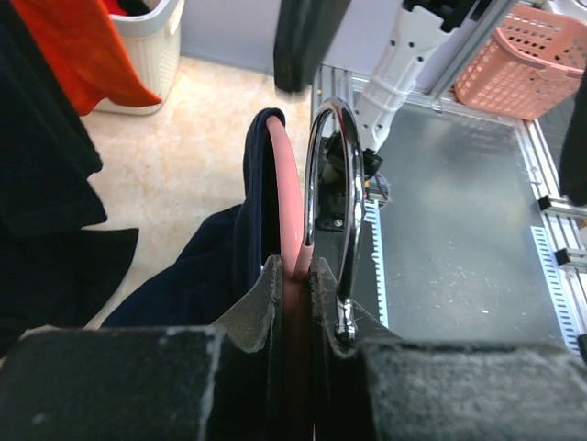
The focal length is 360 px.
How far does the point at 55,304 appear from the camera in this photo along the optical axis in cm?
40.7

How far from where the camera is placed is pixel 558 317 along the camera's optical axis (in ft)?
2.126

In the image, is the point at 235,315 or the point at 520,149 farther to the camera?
the point at 520,149

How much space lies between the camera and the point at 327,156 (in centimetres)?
55.1

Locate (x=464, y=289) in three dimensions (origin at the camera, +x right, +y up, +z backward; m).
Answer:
(0.292, -0.120, -0.625)

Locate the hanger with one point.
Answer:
(285,184)

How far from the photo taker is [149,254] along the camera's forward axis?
1.731 feet

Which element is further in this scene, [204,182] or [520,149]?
[520,149]

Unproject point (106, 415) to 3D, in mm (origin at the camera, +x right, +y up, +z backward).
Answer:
(-16, -16, -29)

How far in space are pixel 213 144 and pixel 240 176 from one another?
0.081 metres

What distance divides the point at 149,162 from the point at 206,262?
232 millimetres

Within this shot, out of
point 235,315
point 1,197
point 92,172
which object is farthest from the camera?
point 92,172

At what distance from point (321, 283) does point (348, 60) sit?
795mm

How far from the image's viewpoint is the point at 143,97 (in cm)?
32.2

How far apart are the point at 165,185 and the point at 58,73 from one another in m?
0.262

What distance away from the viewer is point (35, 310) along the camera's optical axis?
1.337 feet

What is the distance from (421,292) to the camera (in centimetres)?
60.3

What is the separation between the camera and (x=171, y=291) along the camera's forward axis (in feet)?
1.514
